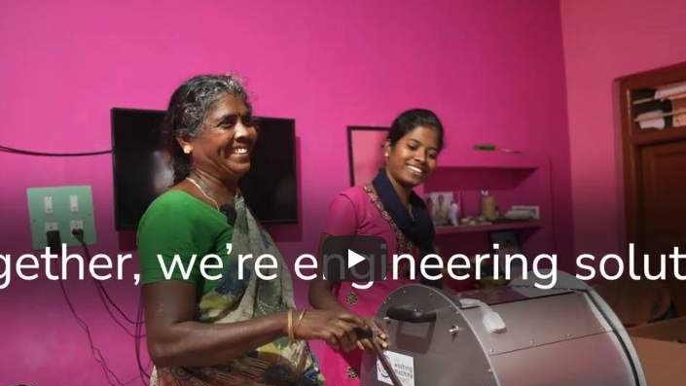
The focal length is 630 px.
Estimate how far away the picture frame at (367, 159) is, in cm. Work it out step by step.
Opposite edges: (361, 125), (361, 185)
Real size ≈ 29.9 cm
Size in pixels = 185 − 125 = 60 px
Distance = focal length × real size / size in pixels = 630 × 29.9 / 60 = 313.9 cm
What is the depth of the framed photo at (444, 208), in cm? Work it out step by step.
Opposite edges: (442, 191), (442, 226)
Real size ≈ 19.7 cm
Size in pixels = 226 − 191 = 35 px
Distance = focal length × real size / size in pixels = 630 × 19.7 / 35 = 354.6 cm
